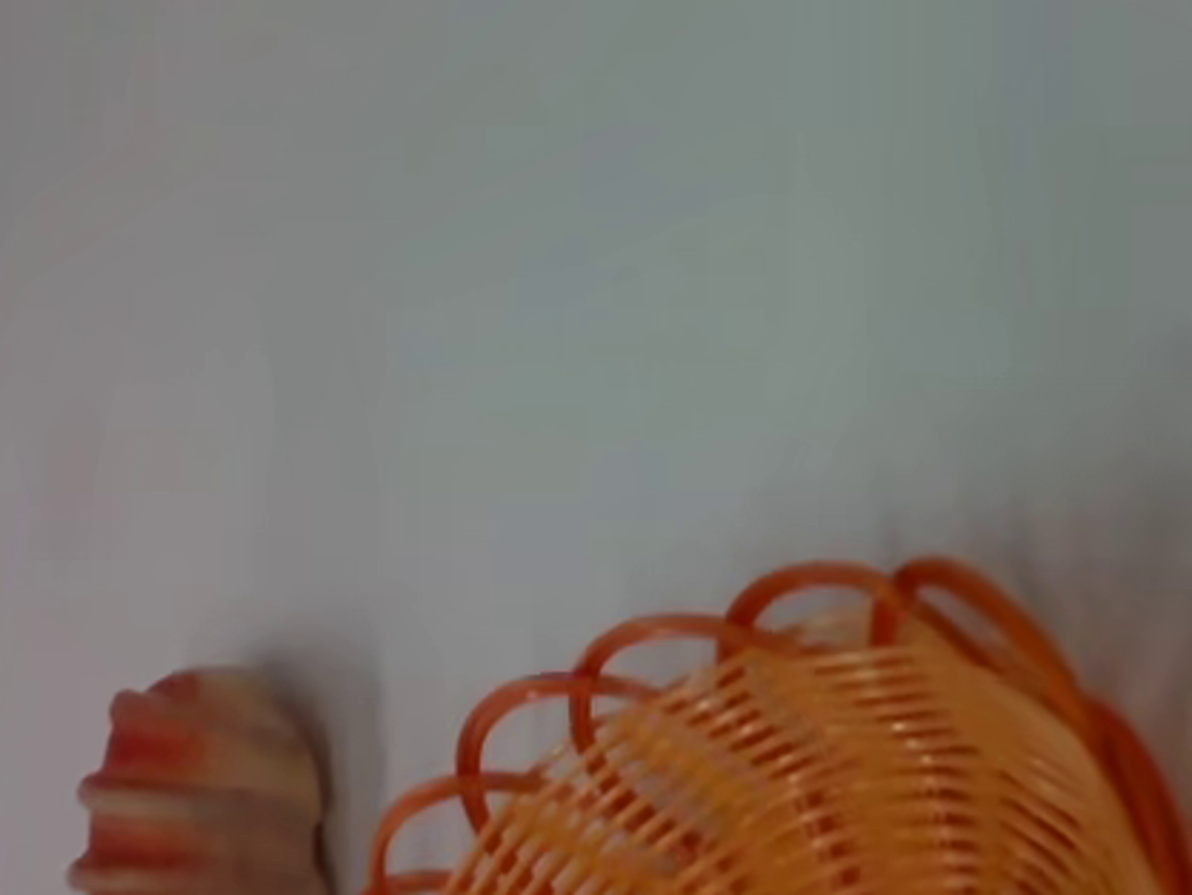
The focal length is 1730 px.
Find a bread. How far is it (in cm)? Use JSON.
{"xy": [201, 827], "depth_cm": 34.5}
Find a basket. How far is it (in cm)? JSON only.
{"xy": [827, 816], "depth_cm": 23.4}
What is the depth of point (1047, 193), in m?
0.260
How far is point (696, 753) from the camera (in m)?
0.249
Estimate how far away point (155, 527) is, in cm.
44.3
